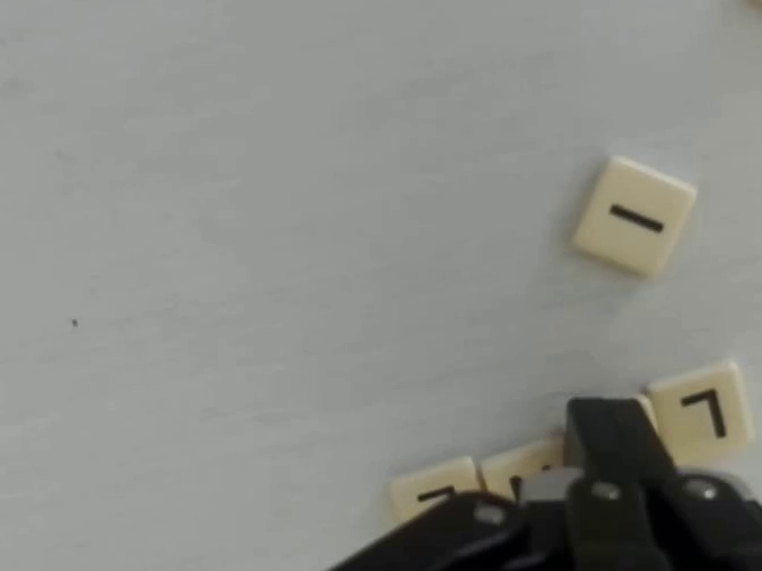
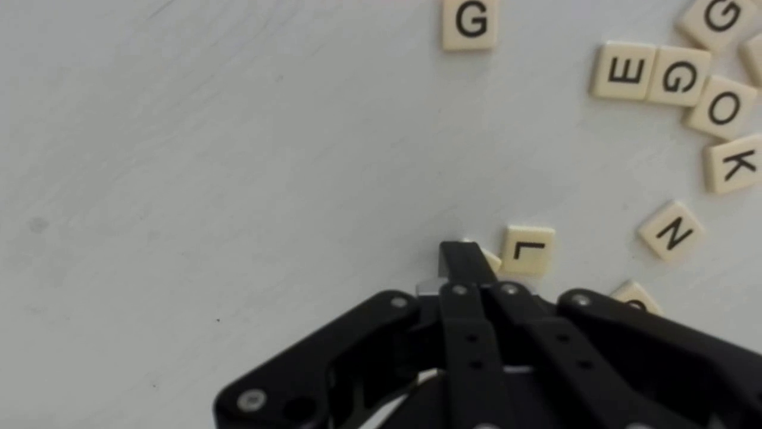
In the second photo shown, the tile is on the right.
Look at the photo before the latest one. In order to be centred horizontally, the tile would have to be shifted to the left.
